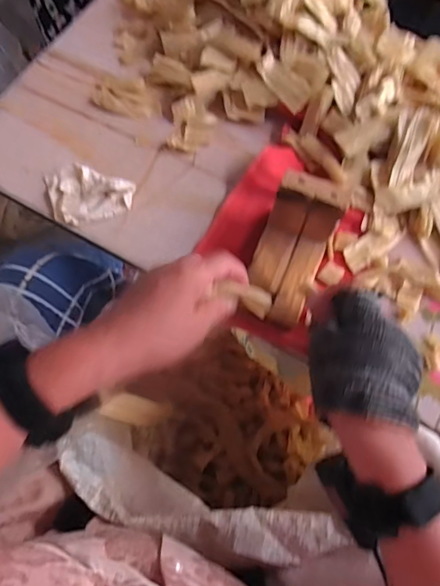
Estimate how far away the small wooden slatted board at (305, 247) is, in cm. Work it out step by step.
Edge pixels: (325, 179), (266, 319)
Physical size ≈ 13.1 cm
Apparent size = √((325 − 266)² + (319 − 179)²) = 152 px
Focal length ≈ 460 px
Depth = focal length × physical size / apparent size = 460 × 13.1 / 152 = 39.6 cm
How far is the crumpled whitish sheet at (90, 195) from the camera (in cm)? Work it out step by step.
Edge pixels: (45, 190), (135, 190)
Physical size ≈ 9.0 cm
Apparent size = 135 − 45 = 90 px
Depth = focal length × physical size / apparent size = 460 × 9.0 / 90 = 46.0 cm
